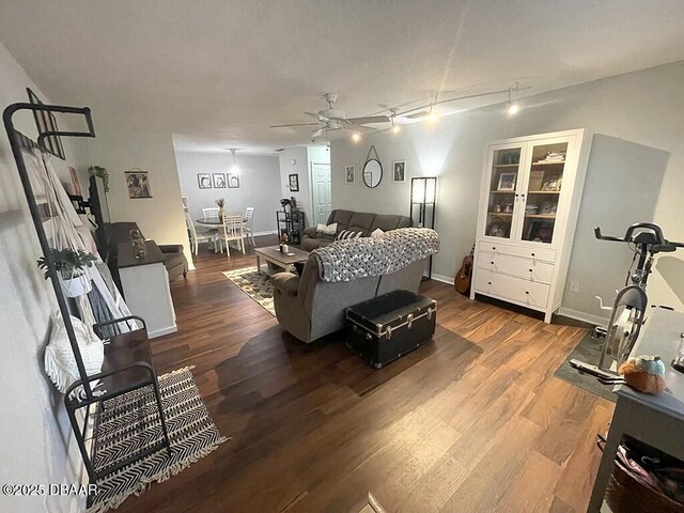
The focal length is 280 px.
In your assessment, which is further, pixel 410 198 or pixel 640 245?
pixel 410 198

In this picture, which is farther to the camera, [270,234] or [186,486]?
[270,234]

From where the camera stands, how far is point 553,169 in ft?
9.45

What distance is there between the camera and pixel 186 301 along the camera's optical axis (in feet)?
12.4

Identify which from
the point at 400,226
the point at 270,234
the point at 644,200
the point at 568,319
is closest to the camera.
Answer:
the point at 644,200

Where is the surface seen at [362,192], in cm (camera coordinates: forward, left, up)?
(546, -41, 126)

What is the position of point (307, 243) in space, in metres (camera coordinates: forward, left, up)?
(5.46, 0.69, 0.27)

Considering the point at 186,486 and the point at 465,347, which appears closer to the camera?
the point at 186,486

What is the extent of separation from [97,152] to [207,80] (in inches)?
124

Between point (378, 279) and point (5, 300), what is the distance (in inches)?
89.5

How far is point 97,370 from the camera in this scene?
1391 millimetres

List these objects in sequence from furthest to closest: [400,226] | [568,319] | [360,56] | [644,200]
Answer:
[400,226]
[568,319]
[644,200]
[360,56]

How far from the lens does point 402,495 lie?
138 centimetres

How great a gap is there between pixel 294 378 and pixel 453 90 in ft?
10.1

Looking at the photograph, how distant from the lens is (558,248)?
2.83 meters

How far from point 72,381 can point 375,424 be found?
1649 mm

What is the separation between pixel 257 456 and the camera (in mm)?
1588

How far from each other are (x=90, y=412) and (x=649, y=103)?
491 cm

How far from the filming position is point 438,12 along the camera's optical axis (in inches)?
58.0

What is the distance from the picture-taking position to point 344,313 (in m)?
2.58

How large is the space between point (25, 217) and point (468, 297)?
13.4ft

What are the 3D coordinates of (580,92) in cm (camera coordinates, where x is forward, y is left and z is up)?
(271, -235, 162)

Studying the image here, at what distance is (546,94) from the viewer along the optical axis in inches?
115
